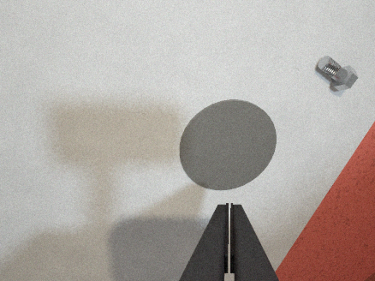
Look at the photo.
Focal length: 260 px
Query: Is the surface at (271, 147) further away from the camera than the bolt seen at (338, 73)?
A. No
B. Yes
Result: B. Yes
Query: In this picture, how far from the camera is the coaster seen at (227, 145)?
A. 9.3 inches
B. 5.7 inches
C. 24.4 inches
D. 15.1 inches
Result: A. 9.3 inches
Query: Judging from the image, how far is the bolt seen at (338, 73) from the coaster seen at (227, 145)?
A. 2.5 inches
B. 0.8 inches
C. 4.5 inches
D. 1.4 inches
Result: C. 4.5 inches
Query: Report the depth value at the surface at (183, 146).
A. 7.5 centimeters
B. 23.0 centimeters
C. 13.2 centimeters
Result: B. 23.0 centimeters
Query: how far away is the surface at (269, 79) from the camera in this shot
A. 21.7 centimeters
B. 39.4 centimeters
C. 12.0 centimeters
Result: A. 21.7 centimeters
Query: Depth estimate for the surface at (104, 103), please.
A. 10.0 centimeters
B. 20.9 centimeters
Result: B. 20.9 centimeters
